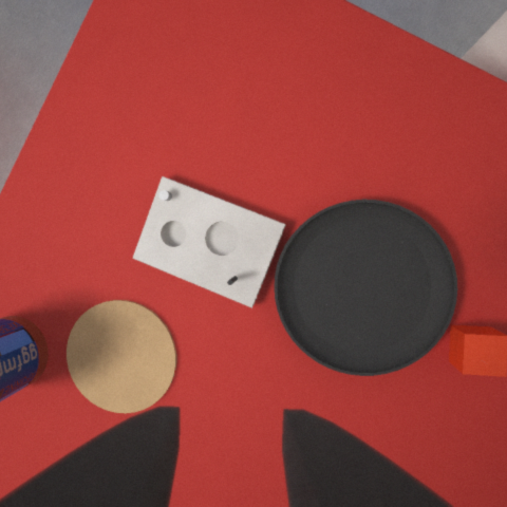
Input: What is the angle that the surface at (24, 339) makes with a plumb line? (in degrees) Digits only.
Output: 0
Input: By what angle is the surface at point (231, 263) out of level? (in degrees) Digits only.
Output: 0
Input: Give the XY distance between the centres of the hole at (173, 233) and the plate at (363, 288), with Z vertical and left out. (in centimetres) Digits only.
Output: 16.1
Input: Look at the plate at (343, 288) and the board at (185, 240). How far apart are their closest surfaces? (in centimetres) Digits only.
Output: 0.6
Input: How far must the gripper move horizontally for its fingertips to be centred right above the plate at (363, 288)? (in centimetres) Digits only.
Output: 7.1
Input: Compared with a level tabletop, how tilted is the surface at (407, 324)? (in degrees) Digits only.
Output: 0
